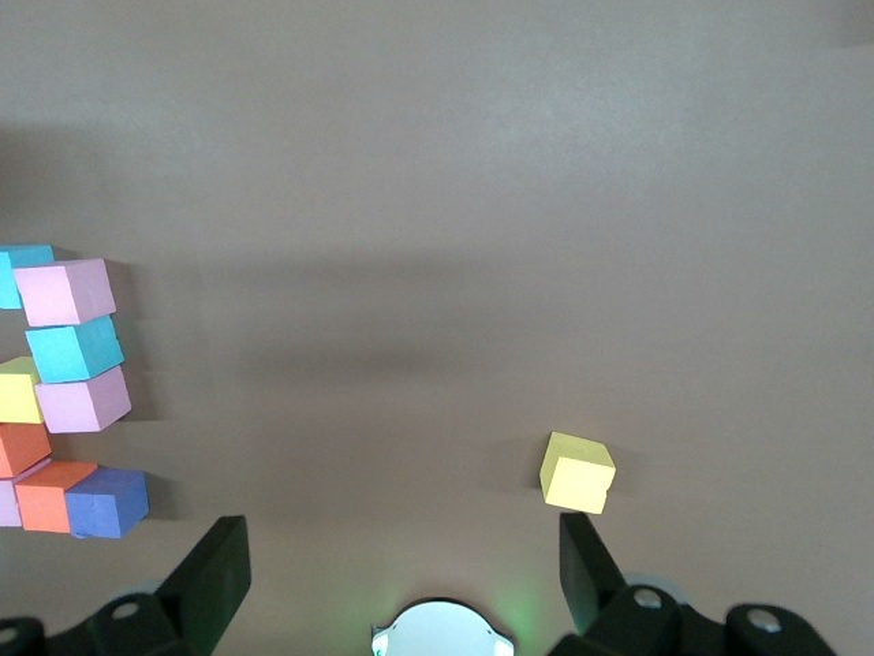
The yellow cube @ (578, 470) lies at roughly fifty-six centimetres from the camera.
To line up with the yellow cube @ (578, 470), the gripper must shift right.
